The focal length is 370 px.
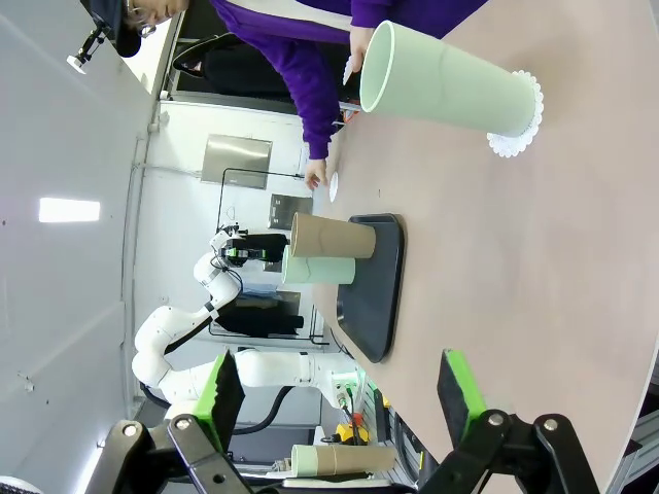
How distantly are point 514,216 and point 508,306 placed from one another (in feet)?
0.290

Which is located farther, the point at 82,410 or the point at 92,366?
the point at 92,366

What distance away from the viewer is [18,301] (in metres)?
1.791

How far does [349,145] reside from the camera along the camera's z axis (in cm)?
100.5

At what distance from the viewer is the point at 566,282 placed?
0.266 m

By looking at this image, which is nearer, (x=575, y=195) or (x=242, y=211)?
(x=575, y=195)

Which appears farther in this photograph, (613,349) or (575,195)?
(575,195)

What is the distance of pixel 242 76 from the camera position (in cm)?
224.0

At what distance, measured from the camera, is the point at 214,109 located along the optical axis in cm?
434.2

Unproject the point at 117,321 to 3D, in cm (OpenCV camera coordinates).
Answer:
(-244.7, 73.1, 368.5)

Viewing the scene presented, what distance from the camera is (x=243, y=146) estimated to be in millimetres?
4413

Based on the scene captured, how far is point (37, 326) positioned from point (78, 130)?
5.201ft

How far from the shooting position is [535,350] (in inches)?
11.45

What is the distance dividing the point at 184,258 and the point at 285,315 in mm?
1411

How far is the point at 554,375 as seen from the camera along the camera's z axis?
26.4 cm

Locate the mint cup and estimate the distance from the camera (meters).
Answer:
(448, 86), 0.281 meters

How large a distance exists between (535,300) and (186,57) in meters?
2.714

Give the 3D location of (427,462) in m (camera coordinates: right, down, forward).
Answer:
(0.175, 0.389, 0.620)
